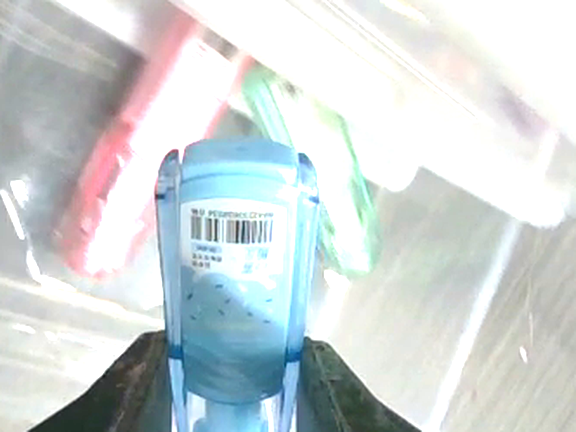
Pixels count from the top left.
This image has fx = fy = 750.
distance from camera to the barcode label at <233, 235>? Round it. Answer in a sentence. The barcode label at <233, 235> sits about 0.13 m away.
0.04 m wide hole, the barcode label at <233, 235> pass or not Yes
